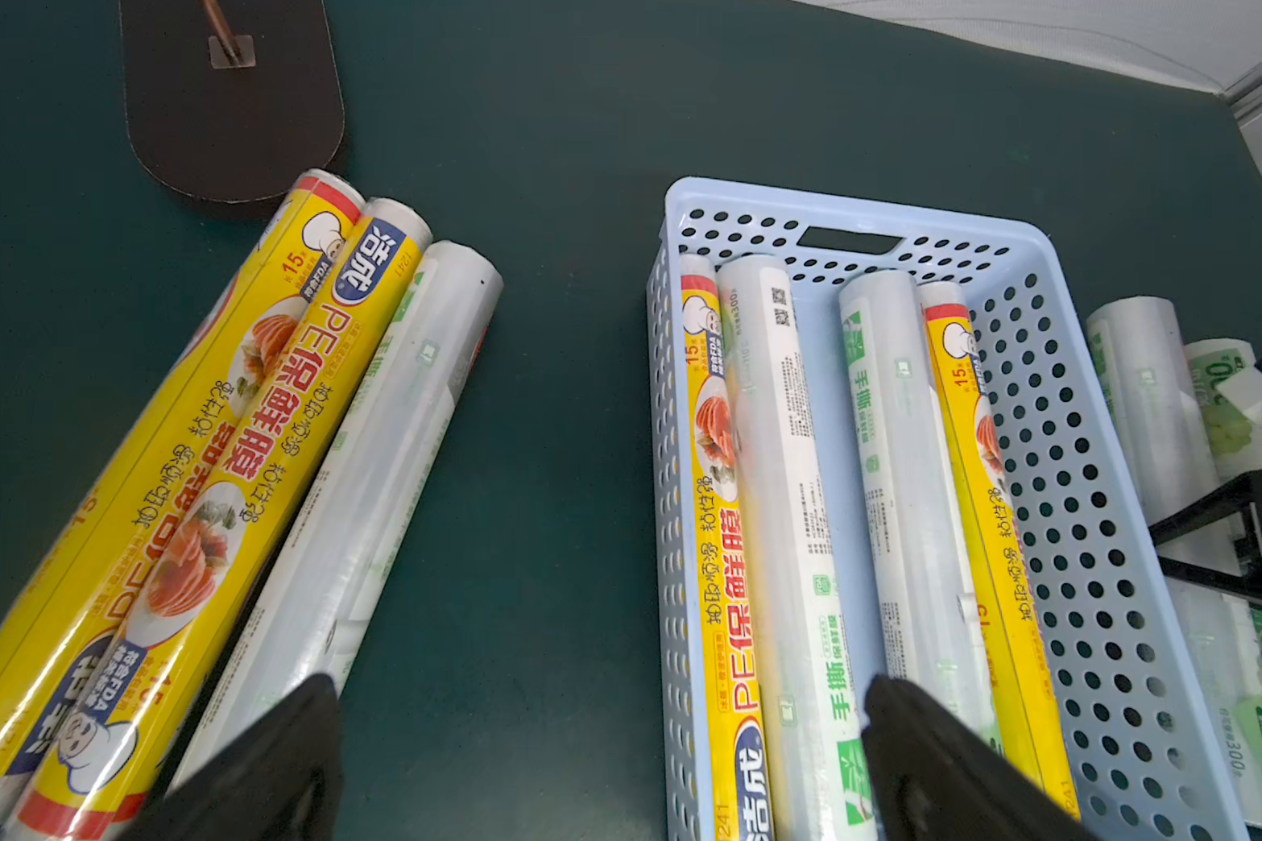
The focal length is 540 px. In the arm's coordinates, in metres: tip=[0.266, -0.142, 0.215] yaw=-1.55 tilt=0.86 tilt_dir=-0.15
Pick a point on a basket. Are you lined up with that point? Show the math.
Basket: pixel (1153, 789)
Spot straight below the gripper: (534, 657)
Gap right in the picture ~ 0.308 m
Gap up in the picture ~ -0.057 m
Picture right, in the arm's axes = (cos(yaw), sin(yaw)) = (cos(-1.55), sin(-1.55)) = (0.021, -1.000)
Picture up, in the arm's axes = (-sin(yaw), cos(yaw)) = (1.000, 0.021)
Move = gap right * picture right + gap up * picture up = 0.308 * (0.021, -1.000) + (-0.057) * (1.000, 0.021) = (-0.051, -0.309) m
Target = tip + move = (0.266, -0.142) + (-0.051, -0.309) = (0.215, -0.451) m
Distance to move = sqrt((-0.051)**2 + (-0.309)**2) = 0.313 m
Lined up (within 0.02 m)? 0.313 >= 0.02, so no
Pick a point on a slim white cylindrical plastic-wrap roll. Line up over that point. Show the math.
Slim white cylindrical plastic-wrap roll: pixel (821, 785)
Spot straight below the gripper: (534, 657)
Gap right in the picture ~ 0.129 m
Gap up in the picture ~ -0.049 m
Picture right, in the arm's axes = (cos(yaw), sin(yaw)) = (cos(-1.55), sin(-1.55)) = (0.021, -1.000)
Picture up, in the arm's axes = (-sin(yaw), cos(yaw)) = (1.000, 0.021)
Move = gap right * picture right + gap up * picture up = 0.129 * (0.021, -1.000) + (-0.049) * (1.000, 0.021) = (-0.046, -0.130) m
Target = tip + move = (0.266, -0.142) + (-0.046, -0.130) = (0.220, -0.272) m
Distance to move = sqrt((-0.046)**2 + (-0.130)**2) = 0.138 m
Lined up already (within 0.02 m)? 0.138 >= 0.02, so no
